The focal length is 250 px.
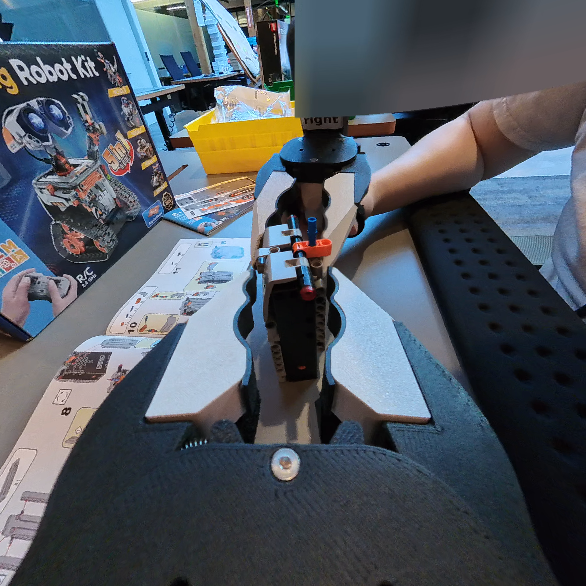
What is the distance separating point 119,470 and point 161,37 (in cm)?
762.4

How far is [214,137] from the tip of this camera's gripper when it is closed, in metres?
0.522

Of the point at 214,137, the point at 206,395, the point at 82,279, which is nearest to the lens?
the point at 206,395

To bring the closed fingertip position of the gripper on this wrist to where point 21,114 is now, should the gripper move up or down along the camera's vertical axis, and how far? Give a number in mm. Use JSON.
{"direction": "up", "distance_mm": 157}

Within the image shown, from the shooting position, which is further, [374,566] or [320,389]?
[320,389]

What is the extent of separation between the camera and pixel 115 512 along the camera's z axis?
0.044 m

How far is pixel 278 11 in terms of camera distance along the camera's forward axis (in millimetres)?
3832

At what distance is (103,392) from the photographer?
0.194m

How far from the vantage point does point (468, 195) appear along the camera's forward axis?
36.0 centimetres

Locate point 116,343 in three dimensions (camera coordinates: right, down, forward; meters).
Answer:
(-0.163, 0.046, 0.228)

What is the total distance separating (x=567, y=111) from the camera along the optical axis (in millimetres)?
252

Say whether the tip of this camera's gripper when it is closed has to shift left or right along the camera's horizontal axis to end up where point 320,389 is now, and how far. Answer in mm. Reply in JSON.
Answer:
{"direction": "right", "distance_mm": 23}

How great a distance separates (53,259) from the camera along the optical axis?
0.273 m

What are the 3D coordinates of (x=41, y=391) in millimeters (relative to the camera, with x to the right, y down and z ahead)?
(-222, 87, 218)

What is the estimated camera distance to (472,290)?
0.771 feet

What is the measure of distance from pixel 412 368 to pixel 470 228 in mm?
308

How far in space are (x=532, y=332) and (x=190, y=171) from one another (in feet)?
2.337

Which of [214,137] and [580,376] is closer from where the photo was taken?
[580,376]

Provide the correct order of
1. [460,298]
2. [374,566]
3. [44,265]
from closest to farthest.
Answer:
[374,566] → [460,298] → [44,265]

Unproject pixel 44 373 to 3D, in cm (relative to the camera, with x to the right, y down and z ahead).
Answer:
(-23.3, 7.5, 23.0)

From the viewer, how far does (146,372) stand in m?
0.074

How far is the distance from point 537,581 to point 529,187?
264.3 centimetres

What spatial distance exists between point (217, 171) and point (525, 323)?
623 millimetres

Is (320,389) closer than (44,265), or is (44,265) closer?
(320,389)

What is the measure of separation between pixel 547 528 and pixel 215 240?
40.1 cm

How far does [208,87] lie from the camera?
12.515 ft

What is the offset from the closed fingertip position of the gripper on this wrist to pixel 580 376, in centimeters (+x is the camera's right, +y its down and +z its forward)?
(19.6, 7.1, 1.4)
